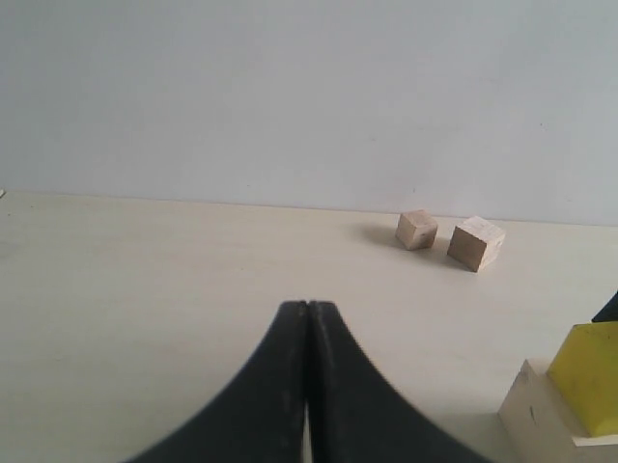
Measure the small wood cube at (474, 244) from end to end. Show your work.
Real span ≈ 6.7 cm
Edges: (464, 263), (487, 221)
Apparent span = √((487 - 464)² + (263 - 221)²) = 48 px
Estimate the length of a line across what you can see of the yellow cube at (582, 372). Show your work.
Real span ≈ 7.4 cm
Edges: (582, 324), (582, 423)
Apparent span = 423 - 324 = 99 px
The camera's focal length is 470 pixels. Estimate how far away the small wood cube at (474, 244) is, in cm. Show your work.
Depth = focal length × real span / apparent span = 470 × 6.7 / 48 = 65.6 cm
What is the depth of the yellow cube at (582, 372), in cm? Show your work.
Depth = focal length × real span / apparent span = 470 × 7.4 / 99 = 35.1 cm
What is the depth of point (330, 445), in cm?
6.4
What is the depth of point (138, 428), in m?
0.414
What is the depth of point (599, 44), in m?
0.616
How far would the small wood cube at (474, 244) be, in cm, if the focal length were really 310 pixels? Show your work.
Depth = focal length × real span / apparent span = 310 × 6.7 / 48 = 43.3 cm
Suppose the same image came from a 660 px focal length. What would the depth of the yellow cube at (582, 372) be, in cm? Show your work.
Depth = focal length × real span / apparent span = 660 × 7.4 / 99 = 49.3 cm
